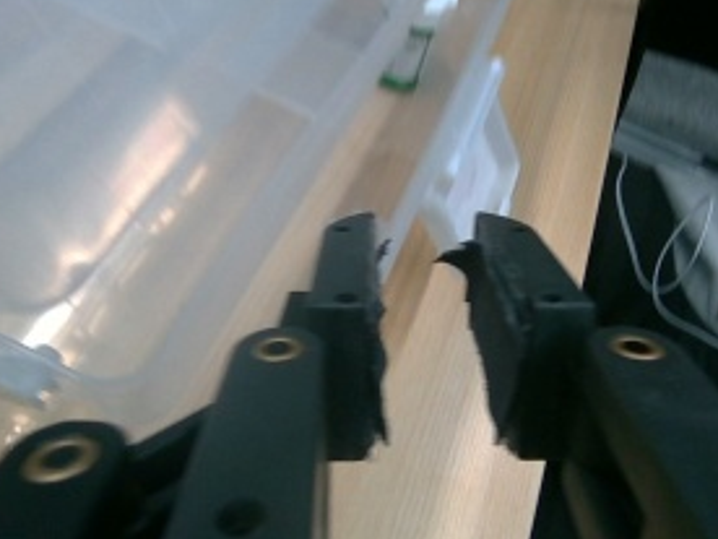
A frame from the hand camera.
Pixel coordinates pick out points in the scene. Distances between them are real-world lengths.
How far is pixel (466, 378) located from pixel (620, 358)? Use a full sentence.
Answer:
The estimated distance from pixel (620, 358) to pixel (466, 378) is 18.7 cm.
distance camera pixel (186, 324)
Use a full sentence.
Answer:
The distance from the camera to pixel (186, 324) is 24.1 cm.
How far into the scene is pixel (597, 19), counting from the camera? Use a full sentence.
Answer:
The distance from the camera to pixel (597, 19) is 40.3 cm.
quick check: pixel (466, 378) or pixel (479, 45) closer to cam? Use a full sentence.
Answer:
Comparing how far pixel (466, 378) and pixel (479, 45) are from the camera, the nearer is pixel (466, 378).
